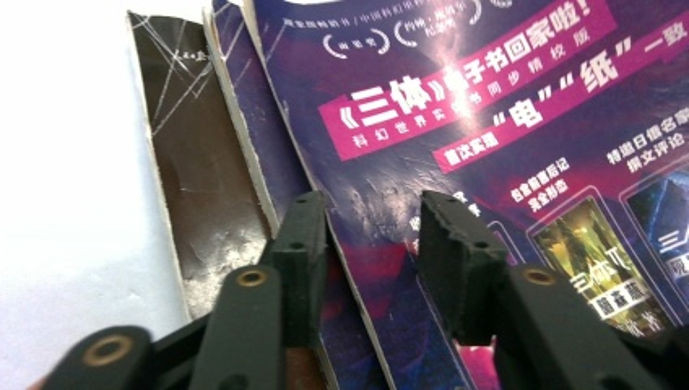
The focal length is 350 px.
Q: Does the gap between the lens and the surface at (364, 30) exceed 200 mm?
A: No
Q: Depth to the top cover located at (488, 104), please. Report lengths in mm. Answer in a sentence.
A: The top cover located at (488, 104) is at a depth of 146 mm.
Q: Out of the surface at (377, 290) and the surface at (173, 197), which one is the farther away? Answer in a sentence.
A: Looking at the surface at (377, 290) and the surface at (173, 197), the one further back is the surface at (173, 197).
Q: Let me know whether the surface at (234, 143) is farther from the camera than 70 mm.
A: Yes
